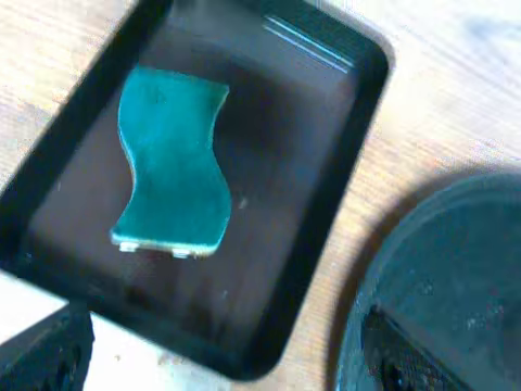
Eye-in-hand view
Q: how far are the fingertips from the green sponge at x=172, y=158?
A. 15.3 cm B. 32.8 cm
A. 15.3 cm
